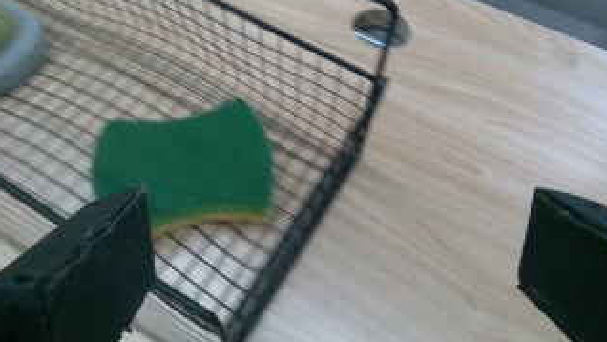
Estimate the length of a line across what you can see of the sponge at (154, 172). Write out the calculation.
Real size ≈ 10.1 cm
Edge pixels: (91, 181), (271, 158)
Size in the image = √((271 − 91)² + (181 − 158)²) = 181 px
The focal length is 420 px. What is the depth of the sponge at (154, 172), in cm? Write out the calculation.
Depth = focal length × real size ÷ size in the image = 420 × 10.1 ÷ 181 = 23.4 cm
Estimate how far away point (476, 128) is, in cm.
29.8
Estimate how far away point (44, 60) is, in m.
0.300
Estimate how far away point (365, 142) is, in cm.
27.9
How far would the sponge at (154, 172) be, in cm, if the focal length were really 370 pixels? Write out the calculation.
Depth = focal length × real size ÷ size in the image = 370 × 10.1 ÷ 181 = 20.6 cm
